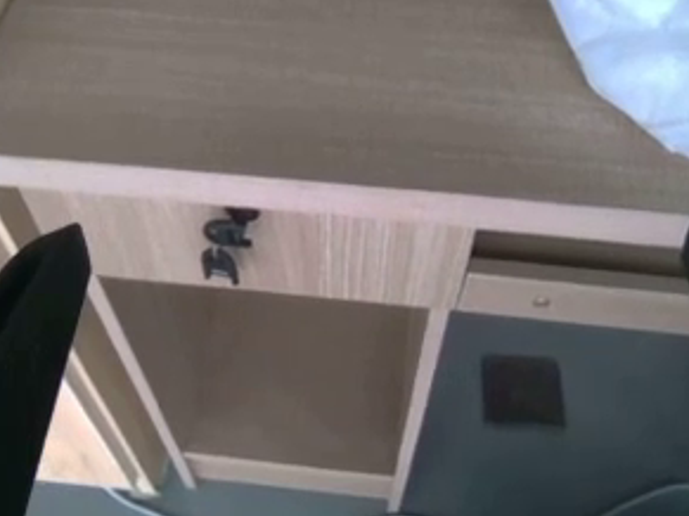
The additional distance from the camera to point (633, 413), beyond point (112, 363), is 0.382 meters.
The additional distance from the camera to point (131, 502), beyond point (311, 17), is 0.519 meters.
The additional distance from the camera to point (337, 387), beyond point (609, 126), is 0.530 meters.
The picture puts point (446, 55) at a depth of 0.501 meters.
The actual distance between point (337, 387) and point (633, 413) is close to 0.439 meters.
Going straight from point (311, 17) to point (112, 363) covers 0.399 meters.
